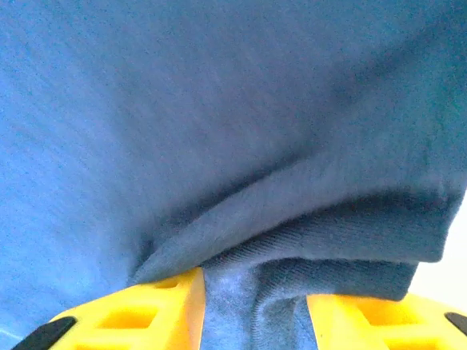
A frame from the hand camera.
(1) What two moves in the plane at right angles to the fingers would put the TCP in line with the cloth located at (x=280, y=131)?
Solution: Right by 0.005 metres; up by 0.048 metres.
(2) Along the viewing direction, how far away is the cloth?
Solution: 0.070 metres.
